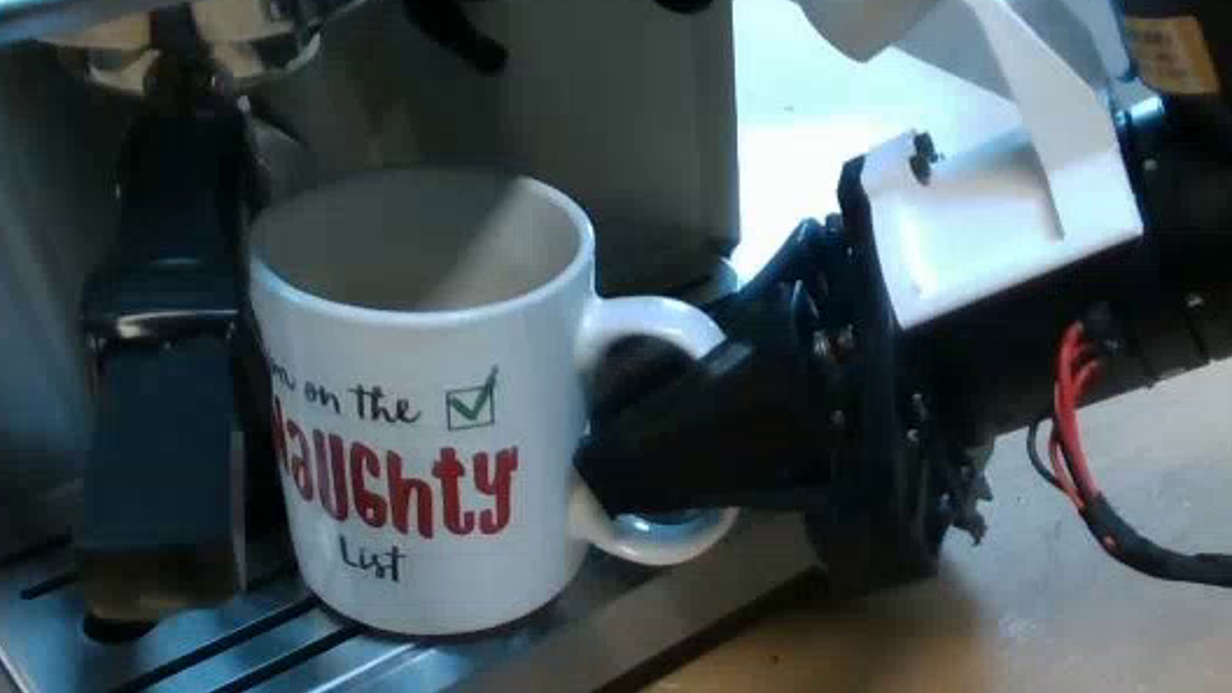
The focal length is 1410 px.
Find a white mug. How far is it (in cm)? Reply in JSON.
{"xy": [435, 320], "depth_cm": 30.4}
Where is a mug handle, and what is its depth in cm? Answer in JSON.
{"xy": [647, 542], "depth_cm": 36.5}
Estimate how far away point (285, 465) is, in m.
0.350
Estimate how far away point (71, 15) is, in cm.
23.2
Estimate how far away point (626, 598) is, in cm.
39.1
